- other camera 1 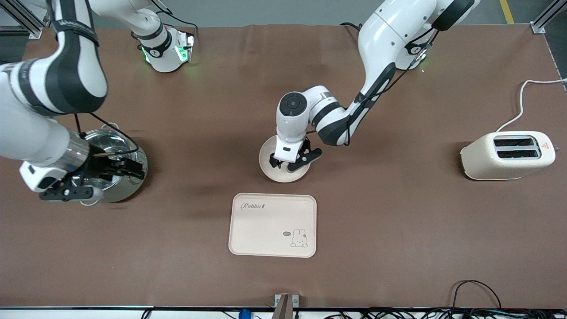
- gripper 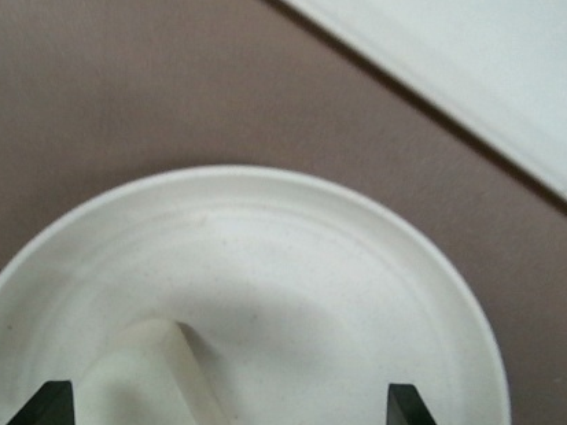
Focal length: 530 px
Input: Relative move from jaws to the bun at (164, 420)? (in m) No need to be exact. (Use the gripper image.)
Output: left: 0.02, down: 0.00, forward: 0.00
